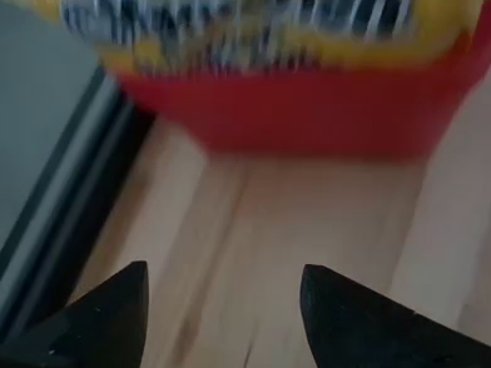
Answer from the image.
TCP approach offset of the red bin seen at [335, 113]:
3.3 cm
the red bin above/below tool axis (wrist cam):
4.2 cm up
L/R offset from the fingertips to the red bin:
3.4 cm right
